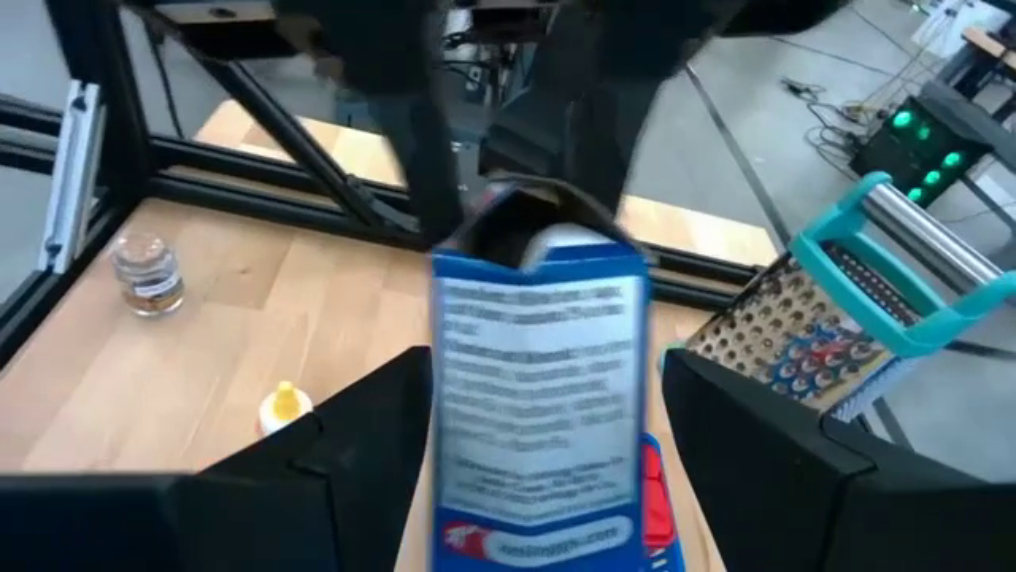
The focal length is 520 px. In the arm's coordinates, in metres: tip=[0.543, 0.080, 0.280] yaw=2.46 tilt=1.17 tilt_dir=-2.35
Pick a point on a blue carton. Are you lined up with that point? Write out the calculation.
Blue carton: pixel (542, 272)
Spot straight below the gripper: (555, 371)
Offset right in the picture ≈ -0.012 m
Offset up in the picture ≈ -0.004 m
Picture right, in the arm's axes = (cos(yaw), sin(yaw)) = (cos(2.46), sin(2.46)) = (-0.777, 0.630)
Picture up, in the arm's axes = (-sin(yaw), cos(yaw)) = (-0.630, -0.777)
Move = offset right × picture right + offset up × picture up = -0.012 × (-0.777, 0.630) + (-0.004) × (-0.630, -0.777) = (0.012, -0.004) m
Target = tip + move = (0.543, 0.080) + (0.012, -0.004) = (0.555, 0.076) m
Distance to move = √(0.012² + (-0.004)²) = 0.013 m
Lined up (within 0.02 m)? 0.013 < 0.02, so yes
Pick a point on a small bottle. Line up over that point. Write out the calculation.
Small bottle: pixel (146, 269)
Spot straight below the gripper: (555, 371)
Offset right in the picture ≈ -0.229 m
Offset up in the picture ≈ 0.211 m
Picture right, in the arm's axes = (cos(yaw), sin(yaw)) = (cos(2.46), sin(2.46)) = (-0.777, 0.630)
Picture up, in the arm's axes = (-sin(yaw), cos(yaw)) = (-0.630, -0.777)
Move = offset right × picture right + offset up × picture up = -0.229 × (-0.777, 0.630) + 0.211 × (-0.630, -0.777) = (0.045, -0.308) m
Target = tip + move = (0.543, 0.080) + (0.045, -0.308) = (0.588, -0.228) m
Distance to move = √(0.045² + (-0.308)²) = 0.311 m
Already lined up (within 0.02 m)? 0.311 ≥ 0.02, so no
